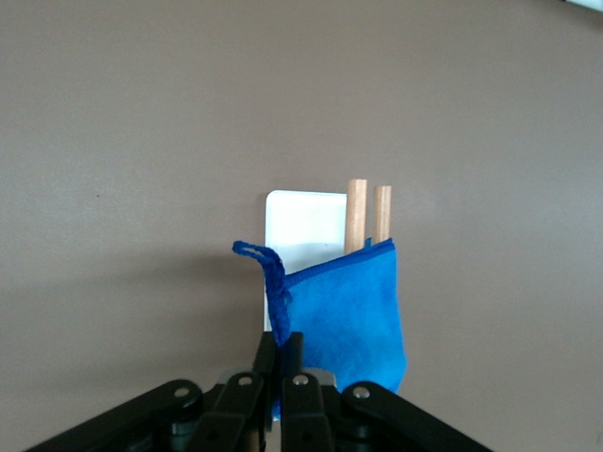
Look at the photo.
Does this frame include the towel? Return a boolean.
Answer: true
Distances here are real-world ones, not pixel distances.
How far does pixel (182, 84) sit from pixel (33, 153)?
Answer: Roughly 14.8 cm in a straight line.
